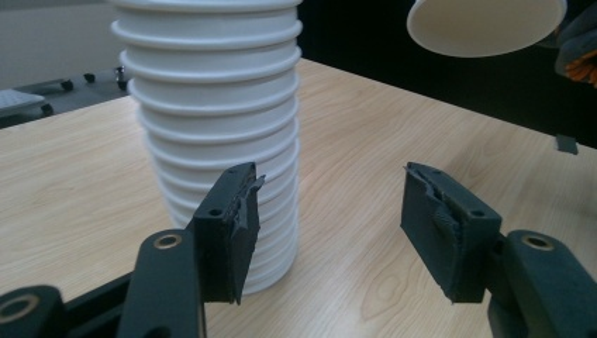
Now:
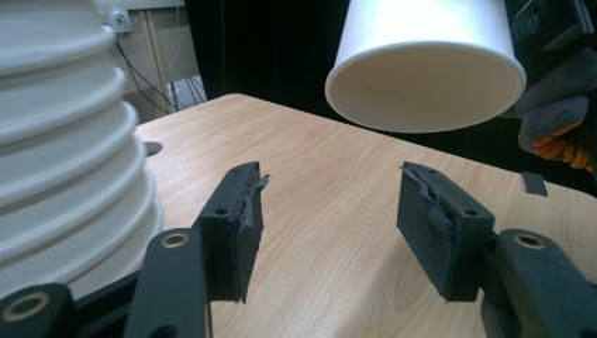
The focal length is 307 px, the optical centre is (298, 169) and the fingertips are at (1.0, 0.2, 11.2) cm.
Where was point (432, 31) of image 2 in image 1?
out of view
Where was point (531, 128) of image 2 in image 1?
[567, 53]
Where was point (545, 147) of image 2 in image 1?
[576, 69]
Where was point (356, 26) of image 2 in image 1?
out of view
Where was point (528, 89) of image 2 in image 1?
[571, 20]
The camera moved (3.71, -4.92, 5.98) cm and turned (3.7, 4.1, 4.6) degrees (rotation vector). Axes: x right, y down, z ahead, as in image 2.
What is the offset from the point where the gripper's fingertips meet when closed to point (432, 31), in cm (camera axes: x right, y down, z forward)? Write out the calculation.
Match in image 1: out of view, so can't triangulate
Estimated depth ≈ 11.8 cm
Right of the camera = (x − centre x) × depth / focal length = (432 − 298) × 11.8 / 307 = 5.2 cm
Down from the camera = (y − centre y) × depth / focal length = (31 − 169) × 11.8 / 307 = -5.3 cm
From the fingertips = (right, down, depth) − fingertips = (5.2, -5.3, 11.8) − (1.0, 0.2, 11.2) = (4.2, -5.5, 0.6) cm
Between the fingers? no
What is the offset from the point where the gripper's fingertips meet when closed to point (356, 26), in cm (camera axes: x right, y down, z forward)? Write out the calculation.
Match in image 1: out of view, so can't triangulate
Estimated depth ≈ 14.1 cm
Right of the camera = (x − centre x) × depth / focal length = (356 − 298) × 14.1 / 307 = 2.7 cm
Down from the camera = (y − centre y) × depth / focal length = (26 − 169) × 14.1 / 307 = -6.6 cm
From the fingertips = (right, down, depth) − fingertips = (2.7, -6.6, 14.1) − (1.0, 0.2, 11.2) = (1.7, -6.8, 2.9) cm
Between the fingers? no
